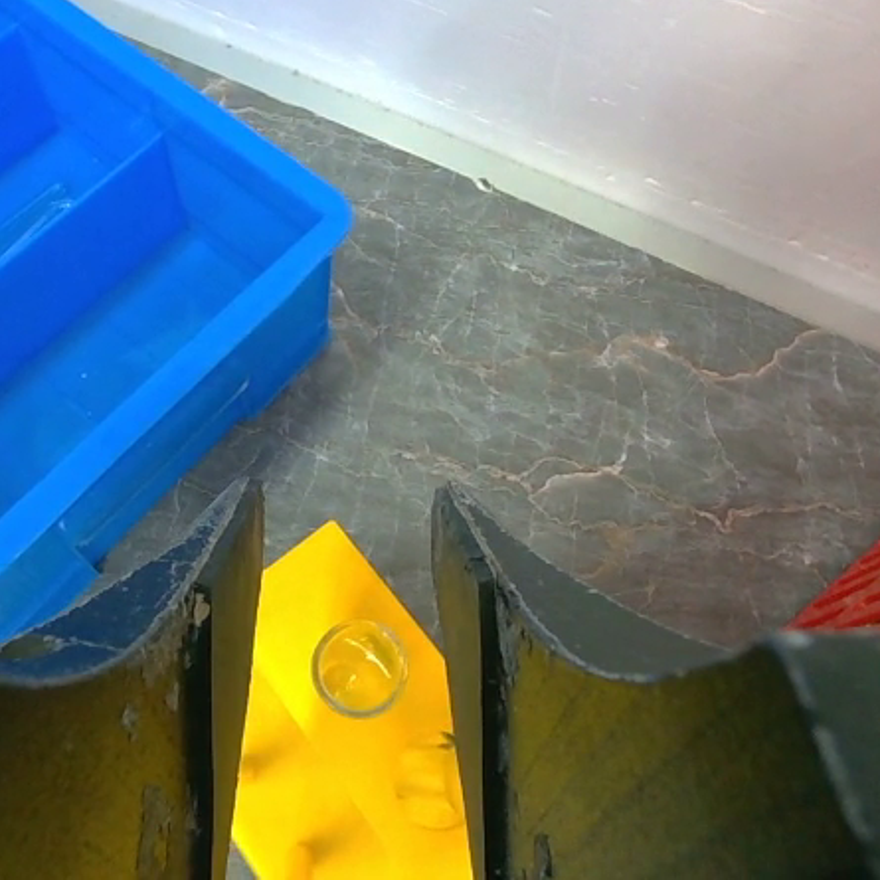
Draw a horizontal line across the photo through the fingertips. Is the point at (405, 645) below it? yes
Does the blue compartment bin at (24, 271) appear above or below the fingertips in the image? above
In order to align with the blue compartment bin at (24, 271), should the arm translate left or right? left
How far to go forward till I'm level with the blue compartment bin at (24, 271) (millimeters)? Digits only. 133
